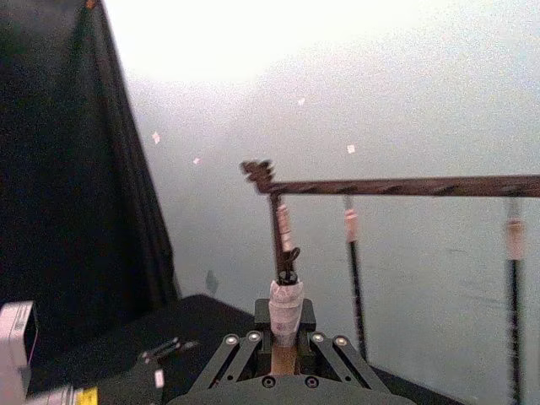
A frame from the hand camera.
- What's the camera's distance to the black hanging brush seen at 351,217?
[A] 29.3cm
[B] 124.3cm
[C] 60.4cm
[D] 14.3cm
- [A] 29.3cm
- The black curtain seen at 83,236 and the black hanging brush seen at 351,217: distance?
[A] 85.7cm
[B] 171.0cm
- [A] 85.7cm
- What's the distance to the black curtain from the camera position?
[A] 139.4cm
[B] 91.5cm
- [B] 91.5cm
